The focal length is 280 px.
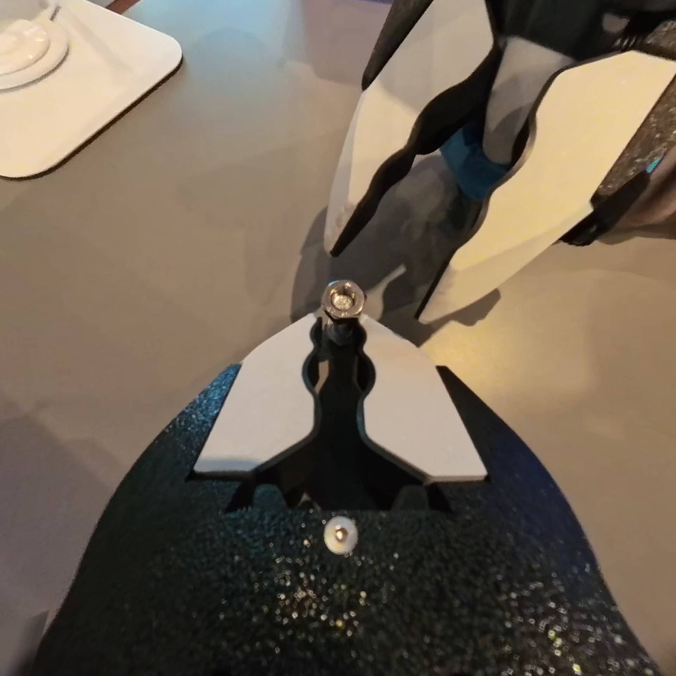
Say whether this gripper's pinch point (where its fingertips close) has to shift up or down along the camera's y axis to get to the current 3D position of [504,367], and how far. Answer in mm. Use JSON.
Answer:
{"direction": "down", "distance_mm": 24}

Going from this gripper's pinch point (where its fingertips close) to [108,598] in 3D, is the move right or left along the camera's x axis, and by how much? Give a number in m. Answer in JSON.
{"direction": "left", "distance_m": 0.037}

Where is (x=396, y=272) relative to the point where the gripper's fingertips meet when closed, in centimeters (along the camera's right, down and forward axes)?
(3.4, -2.9, 2.3)

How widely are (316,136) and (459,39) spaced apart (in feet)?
0.435

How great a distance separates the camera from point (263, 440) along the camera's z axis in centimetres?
7.0

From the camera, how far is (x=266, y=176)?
0.622ft

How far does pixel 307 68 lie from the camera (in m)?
0.224

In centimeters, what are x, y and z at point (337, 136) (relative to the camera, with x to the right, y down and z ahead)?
(0.0, -14.3, 20.1)

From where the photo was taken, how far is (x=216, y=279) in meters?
0.165

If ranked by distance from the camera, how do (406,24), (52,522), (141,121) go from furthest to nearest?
(141,121) → (52,522) → (406,24)

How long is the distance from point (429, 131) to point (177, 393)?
16.1cm

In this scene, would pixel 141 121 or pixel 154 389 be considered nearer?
pixel 154 389

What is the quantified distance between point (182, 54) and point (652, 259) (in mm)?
367

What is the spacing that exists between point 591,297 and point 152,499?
0.708ft

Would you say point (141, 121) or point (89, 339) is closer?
point (89, 339)

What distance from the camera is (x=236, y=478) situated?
0.063 metres

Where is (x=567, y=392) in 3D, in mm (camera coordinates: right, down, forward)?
(116, 28, 144)

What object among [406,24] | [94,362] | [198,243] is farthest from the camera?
[198,243]

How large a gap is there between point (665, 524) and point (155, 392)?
0.244m

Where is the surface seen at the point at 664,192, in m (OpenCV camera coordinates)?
(0.158, -0.071, 0.137)

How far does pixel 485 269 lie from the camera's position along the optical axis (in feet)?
0.292

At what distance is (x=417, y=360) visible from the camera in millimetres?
98

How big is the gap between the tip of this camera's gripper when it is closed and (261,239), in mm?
76

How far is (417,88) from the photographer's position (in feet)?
0.308

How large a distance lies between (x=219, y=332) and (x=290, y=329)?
62mm

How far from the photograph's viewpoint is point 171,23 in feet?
0.799

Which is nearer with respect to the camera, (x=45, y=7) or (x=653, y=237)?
(x=653, y=237)
